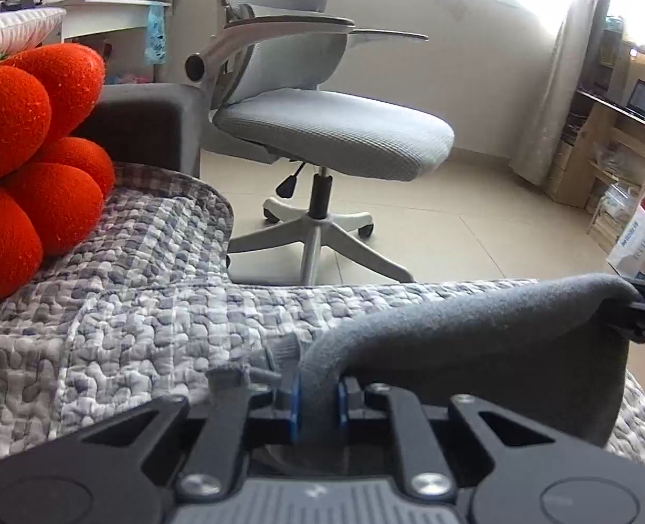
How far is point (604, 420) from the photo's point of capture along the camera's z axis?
183 millimetres

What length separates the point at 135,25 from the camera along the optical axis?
121.6cm

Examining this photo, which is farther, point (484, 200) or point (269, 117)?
point (484, 200)

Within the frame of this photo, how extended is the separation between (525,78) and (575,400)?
237.0 centimetres

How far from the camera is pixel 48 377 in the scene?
0.826 feet

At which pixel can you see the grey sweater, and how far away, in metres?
(478,329), 0.146 metres

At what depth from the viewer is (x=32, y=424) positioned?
0.223 m

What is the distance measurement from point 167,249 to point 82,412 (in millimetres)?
277

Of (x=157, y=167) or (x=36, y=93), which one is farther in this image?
(x=157, y=167)

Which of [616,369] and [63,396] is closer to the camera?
[616,369]

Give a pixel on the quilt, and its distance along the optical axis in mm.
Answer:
[137,329], 299 mm

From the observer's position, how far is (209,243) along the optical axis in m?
0.576

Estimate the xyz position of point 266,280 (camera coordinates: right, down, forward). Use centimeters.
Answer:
(-15.2, 5.1, 105.9)

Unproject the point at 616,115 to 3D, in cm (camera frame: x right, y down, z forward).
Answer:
(177.8, -90.5, 175.1)

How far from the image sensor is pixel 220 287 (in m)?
0.382

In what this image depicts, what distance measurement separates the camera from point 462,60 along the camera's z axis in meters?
1.891

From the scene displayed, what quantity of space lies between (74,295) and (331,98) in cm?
80.9

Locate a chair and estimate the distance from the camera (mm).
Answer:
[321,119], 739 mm

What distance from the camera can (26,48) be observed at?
0.368 m

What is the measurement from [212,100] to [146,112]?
0.768 feet
